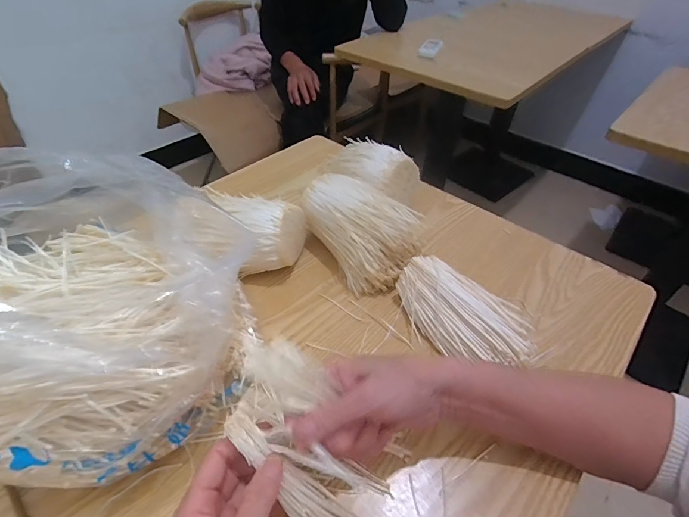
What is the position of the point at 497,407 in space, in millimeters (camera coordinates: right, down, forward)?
(118, 114, 283)

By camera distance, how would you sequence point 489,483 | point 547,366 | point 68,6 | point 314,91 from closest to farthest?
point 489,483 → point 547,366 → point 314,91 → point 68,6

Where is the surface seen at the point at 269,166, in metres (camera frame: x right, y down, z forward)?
(-0.150, -0.183, 0.731)

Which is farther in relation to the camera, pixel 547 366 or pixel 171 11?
pixel 171 11

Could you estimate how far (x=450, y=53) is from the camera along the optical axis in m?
1.32

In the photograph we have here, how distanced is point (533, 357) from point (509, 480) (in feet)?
0.37

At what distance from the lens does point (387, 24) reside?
1363 millimetres

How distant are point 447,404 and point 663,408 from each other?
0.17 meters

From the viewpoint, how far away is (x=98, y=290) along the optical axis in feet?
0.97

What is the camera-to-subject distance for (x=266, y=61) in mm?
1875

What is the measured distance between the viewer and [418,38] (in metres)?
1.35

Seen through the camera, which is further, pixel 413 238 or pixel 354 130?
pixel 354 130

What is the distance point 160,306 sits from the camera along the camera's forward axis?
0.31 m

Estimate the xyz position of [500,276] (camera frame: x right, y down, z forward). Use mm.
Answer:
(201, 23, 473)

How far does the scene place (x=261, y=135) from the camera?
63.02 inches

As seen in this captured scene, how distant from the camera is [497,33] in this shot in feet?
4.03

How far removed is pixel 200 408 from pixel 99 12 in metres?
2.24

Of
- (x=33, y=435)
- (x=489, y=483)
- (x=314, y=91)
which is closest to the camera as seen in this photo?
(x=33, y=435)

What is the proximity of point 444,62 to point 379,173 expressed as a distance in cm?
108.6

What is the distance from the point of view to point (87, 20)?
1788 mm

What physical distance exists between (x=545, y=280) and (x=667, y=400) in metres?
0.19

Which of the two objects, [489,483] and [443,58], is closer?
[489,483]

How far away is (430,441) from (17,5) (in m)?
2.44
